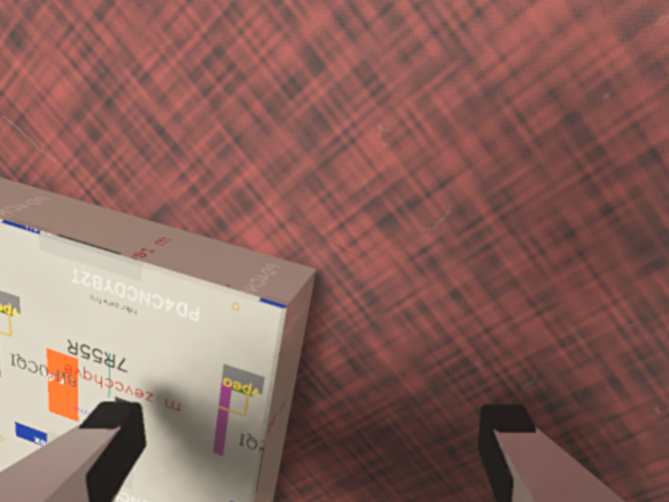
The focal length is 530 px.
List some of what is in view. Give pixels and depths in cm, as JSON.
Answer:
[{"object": "box", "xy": [110, 330], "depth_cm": 12.3}]

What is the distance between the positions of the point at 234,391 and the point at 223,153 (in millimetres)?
54

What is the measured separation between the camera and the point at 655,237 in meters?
0.10

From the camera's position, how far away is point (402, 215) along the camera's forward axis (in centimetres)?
11.8

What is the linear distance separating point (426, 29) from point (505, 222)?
4.2cm

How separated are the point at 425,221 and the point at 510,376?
42 mm

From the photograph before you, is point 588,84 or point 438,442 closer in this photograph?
point 588,84

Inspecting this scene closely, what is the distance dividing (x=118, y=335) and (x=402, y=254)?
0.220ft

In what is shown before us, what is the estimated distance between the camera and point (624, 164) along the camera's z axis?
0.334 feet

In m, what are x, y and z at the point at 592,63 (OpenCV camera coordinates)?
(0.048, -0.035, 0.098)

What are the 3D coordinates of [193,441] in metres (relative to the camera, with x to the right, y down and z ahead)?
(-0.034, 0.045, 0.129)

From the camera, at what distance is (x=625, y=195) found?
0.341 ft

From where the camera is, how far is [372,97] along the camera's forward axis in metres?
0.11

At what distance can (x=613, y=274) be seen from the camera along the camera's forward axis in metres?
0.11

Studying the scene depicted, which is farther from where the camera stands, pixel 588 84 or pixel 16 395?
pixel 16 395

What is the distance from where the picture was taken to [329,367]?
137 mm

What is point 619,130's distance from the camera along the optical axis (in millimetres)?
100

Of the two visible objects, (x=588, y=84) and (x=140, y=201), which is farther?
(x=140, y=201)
